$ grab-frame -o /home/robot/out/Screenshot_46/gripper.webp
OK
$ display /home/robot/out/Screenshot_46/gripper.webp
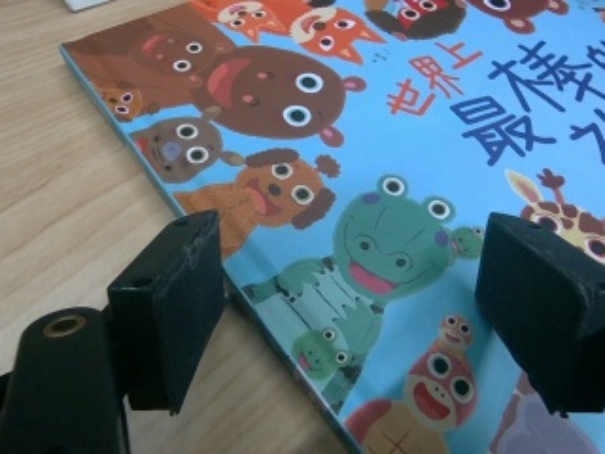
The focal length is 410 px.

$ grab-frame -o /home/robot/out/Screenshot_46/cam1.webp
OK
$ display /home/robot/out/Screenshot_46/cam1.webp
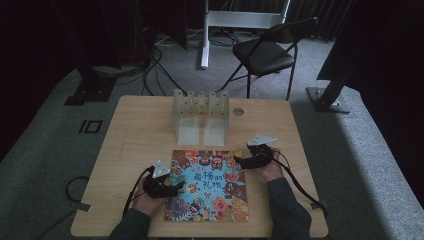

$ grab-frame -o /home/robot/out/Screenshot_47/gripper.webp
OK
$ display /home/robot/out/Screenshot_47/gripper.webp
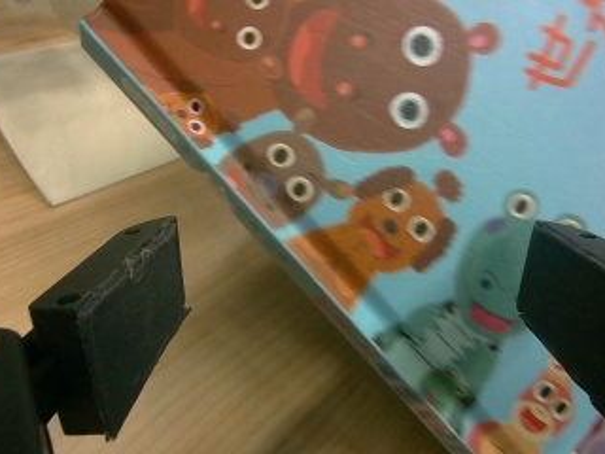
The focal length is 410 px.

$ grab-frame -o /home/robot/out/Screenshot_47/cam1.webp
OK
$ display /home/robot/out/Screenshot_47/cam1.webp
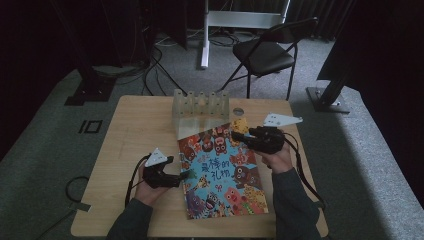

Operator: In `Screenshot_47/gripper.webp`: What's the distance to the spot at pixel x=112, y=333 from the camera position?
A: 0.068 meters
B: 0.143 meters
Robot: A
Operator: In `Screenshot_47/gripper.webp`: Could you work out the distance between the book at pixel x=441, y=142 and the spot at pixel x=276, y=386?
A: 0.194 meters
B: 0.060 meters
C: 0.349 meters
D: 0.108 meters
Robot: D
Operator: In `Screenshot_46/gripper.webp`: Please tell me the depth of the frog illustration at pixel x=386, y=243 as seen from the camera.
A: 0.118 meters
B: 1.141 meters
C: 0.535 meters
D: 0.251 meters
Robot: A
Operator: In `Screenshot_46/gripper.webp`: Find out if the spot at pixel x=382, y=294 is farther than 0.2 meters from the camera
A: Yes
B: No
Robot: B
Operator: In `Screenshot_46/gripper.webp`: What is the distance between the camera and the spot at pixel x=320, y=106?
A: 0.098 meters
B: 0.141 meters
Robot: B
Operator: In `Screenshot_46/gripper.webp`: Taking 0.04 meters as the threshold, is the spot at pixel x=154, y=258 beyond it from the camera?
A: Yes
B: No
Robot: A
